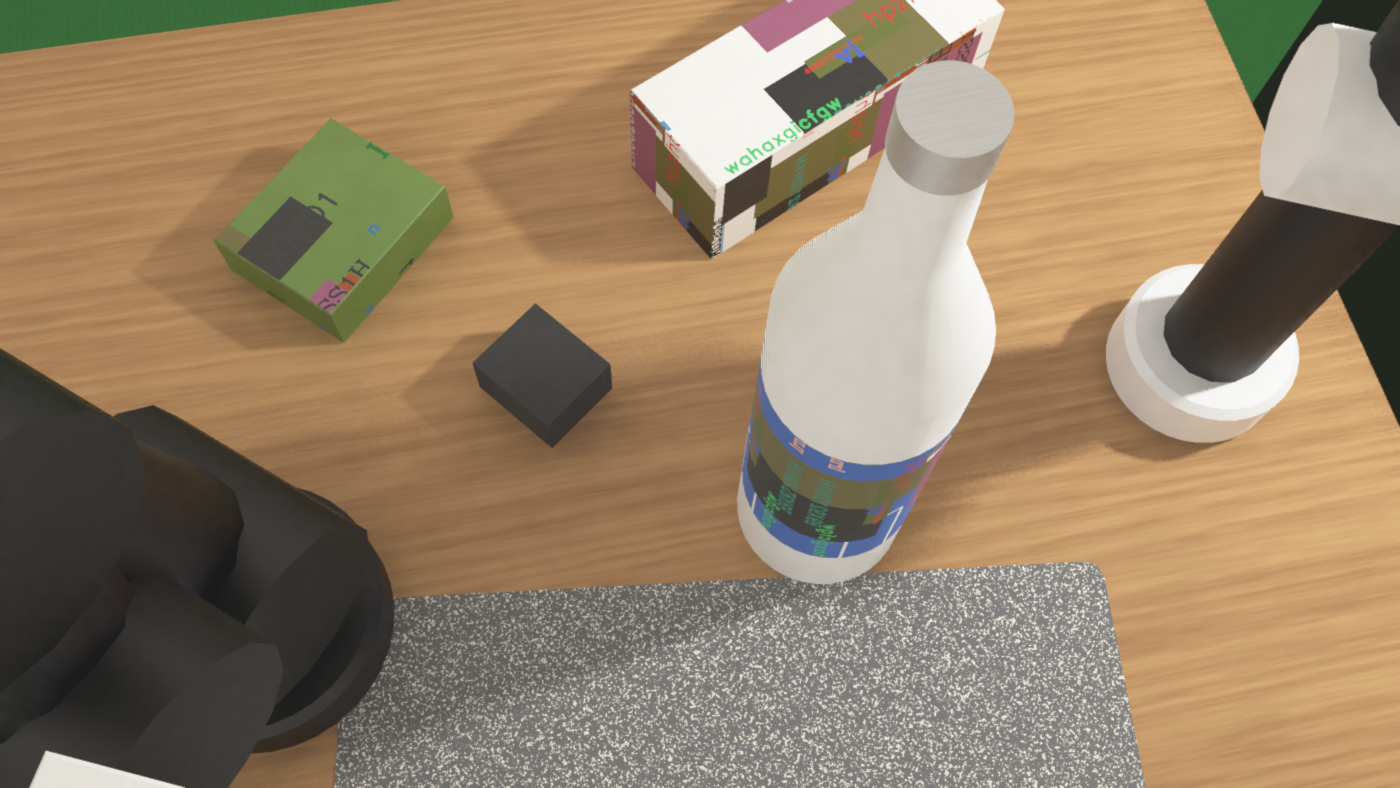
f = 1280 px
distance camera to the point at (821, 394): 41.3 cm
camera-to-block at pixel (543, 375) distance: 59.2 cm
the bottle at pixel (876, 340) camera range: 39.1 cm
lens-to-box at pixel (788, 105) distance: 61.2 cm
